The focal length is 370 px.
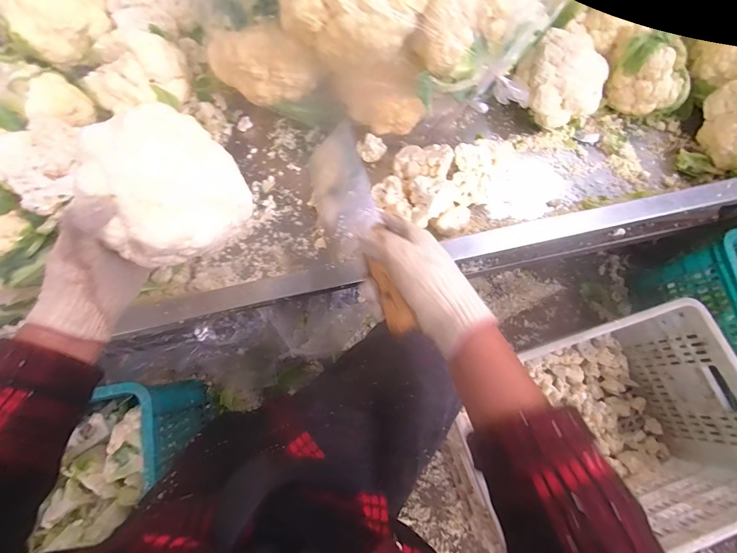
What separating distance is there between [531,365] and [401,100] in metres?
0.66

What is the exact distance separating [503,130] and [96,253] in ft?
2.08

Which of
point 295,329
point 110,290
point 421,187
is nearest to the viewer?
point 110,290

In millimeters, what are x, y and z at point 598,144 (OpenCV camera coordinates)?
(398, -228, 631)

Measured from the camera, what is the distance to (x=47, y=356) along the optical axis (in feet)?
1.06

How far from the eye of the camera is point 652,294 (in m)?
0.87

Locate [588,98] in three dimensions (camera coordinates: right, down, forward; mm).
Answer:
(350, -283, 582)

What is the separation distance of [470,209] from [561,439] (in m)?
0.40

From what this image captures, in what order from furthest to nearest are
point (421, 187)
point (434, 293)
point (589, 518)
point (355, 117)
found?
point (355, 117), point (421, 187), point (434, 293), point (589, 518)

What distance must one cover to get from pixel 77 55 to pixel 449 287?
72.9 centimetres

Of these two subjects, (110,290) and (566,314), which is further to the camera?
(566,314)

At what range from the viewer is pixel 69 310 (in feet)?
1.12

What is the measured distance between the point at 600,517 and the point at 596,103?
60.8cm

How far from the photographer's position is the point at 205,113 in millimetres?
620

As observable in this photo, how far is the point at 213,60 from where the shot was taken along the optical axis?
20.39 inches

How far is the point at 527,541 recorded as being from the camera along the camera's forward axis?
0.848 feet

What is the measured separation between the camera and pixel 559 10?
0.55 m

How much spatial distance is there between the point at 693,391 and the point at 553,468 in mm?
712

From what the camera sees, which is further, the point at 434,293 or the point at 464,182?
the point at 464,182

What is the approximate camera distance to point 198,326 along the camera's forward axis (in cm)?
65.5

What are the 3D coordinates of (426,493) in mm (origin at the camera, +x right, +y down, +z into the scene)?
(126, 469, 791)

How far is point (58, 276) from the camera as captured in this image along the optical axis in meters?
0.33

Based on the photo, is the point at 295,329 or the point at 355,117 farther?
the point at 295,329
